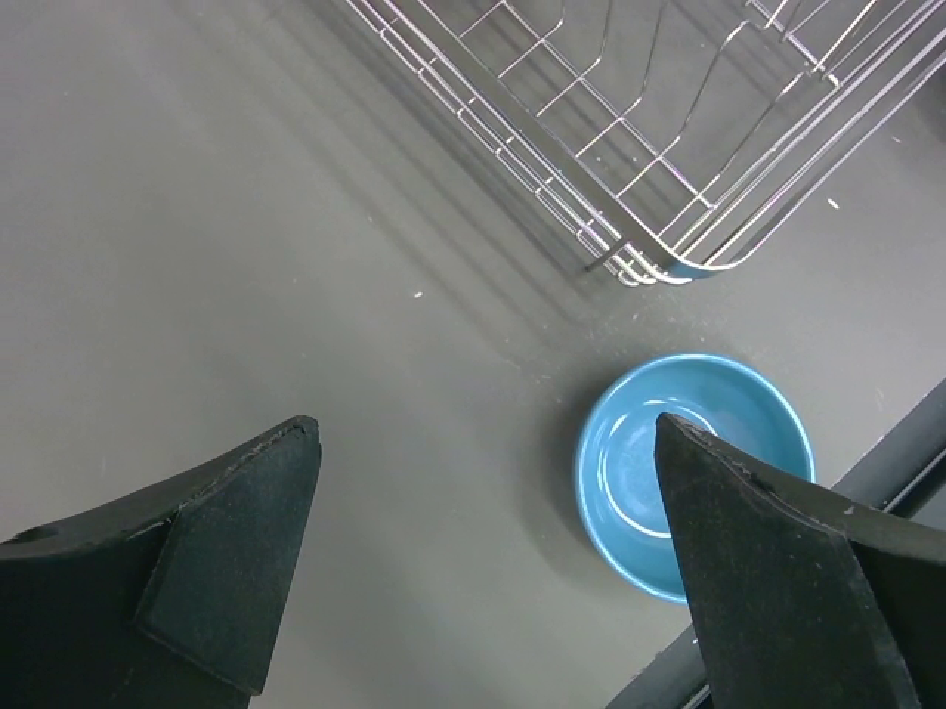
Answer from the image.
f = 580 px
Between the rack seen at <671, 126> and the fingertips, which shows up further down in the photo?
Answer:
The fingertips are further down in the photo.
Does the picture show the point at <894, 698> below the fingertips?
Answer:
Yes.
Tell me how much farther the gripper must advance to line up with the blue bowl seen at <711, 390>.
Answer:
About 9.6 cm, forward only.
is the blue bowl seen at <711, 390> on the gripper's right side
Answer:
Yes
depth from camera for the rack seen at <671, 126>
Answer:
The rack seen at <671, 126> sits about 33.5 cm away.
